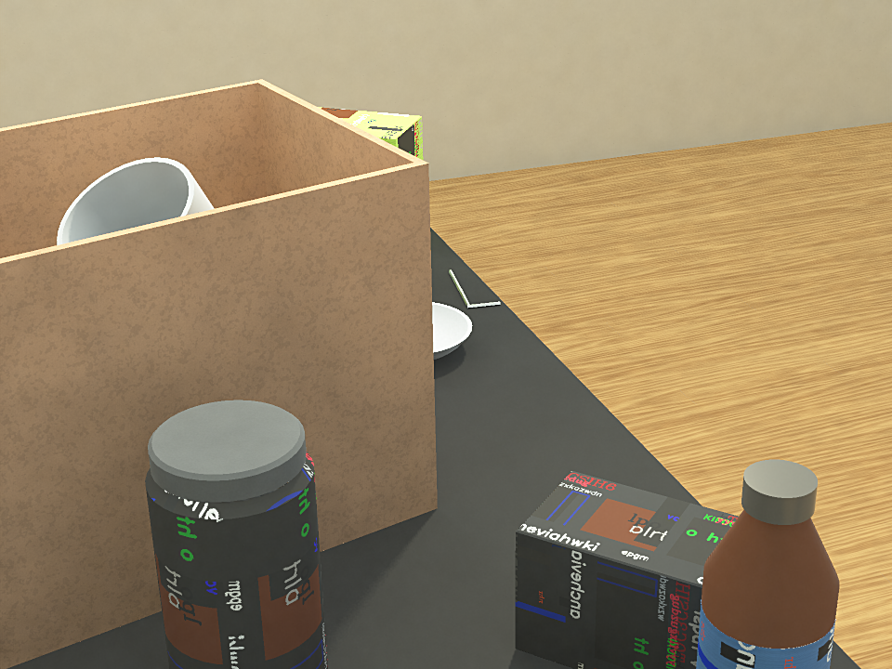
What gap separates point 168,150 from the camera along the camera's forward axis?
0.902 metres

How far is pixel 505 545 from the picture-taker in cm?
83.5

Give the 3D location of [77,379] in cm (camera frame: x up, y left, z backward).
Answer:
(-2.2, 18.1, -70.5)

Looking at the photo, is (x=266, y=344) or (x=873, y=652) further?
(x=873, y=652)

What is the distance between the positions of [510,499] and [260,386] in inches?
7.57

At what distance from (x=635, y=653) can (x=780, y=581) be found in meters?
0.140

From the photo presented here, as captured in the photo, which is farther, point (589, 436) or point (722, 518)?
point (589, 436)

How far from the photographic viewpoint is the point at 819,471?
2268 mm

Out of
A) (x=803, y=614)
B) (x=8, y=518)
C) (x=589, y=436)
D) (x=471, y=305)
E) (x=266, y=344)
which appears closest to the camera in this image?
(x=803, y=614)

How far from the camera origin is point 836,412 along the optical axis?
243.7 centimetres

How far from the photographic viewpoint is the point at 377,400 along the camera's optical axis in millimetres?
815

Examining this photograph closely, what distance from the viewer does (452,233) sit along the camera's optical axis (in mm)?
3187

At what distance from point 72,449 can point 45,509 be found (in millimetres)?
34

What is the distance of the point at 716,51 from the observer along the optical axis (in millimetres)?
3584

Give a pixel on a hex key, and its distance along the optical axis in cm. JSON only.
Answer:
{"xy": [465, 299], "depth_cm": 113.5}

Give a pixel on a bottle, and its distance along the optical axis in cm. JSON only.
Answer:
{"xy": [769, 579], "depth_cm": 59.0}

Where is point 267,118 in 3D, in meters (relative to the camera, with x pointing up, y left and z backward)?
(0.138, 0.114, -0.921)

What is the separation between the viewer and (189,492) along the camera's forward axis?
24.92 inches

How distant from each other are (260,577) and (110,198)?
9.68 inches
